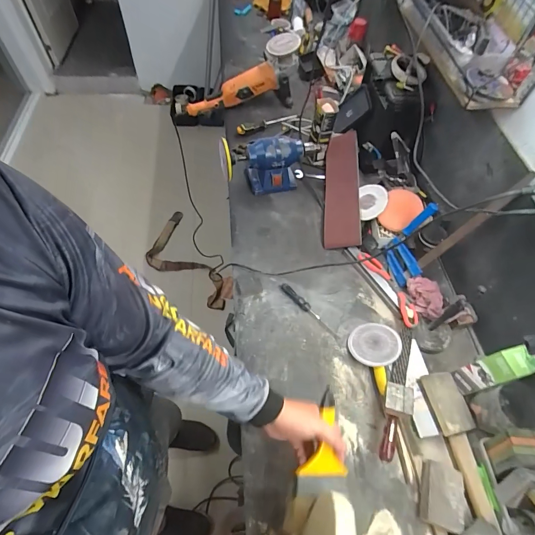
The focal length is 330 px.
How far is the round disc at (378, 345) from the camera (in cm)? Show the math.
Edges: (347, 345), (402, 345)
Real size across the line of sight ~ 12.9 cm
Size in pixels = 402 - 347 = 55 px
Distance from the camera = focal length * real size / size in pixels = 330 * 12.9 / 55 = 77.4 cm
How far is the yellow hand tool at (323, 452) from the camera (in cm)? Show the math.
Edges: (328, 386), (328, 476)
Real size across the line of sight ~ 15.6 cm
Size in pixels = 476 - 386 = 90 px
Distance from the camera = focal length * real size / size in pixels = 330 * 15.6 / 90 = 57.2 cm
